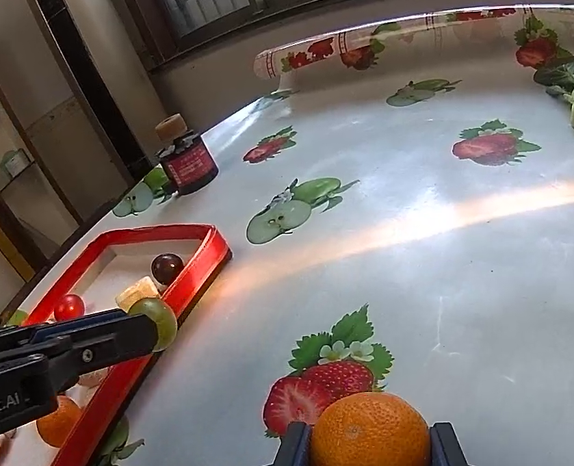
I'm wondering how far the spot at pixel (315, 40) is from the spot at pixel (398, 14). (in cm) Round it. 87
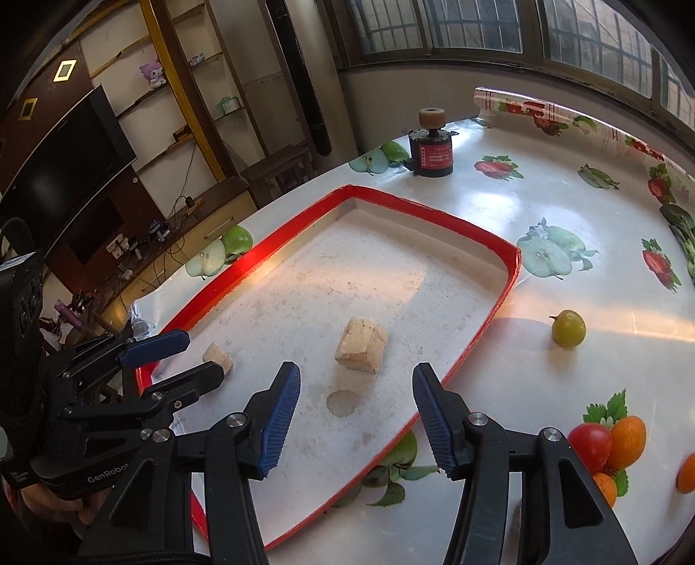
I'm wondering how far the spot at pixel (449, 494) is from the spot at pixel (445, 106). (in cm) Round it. 166
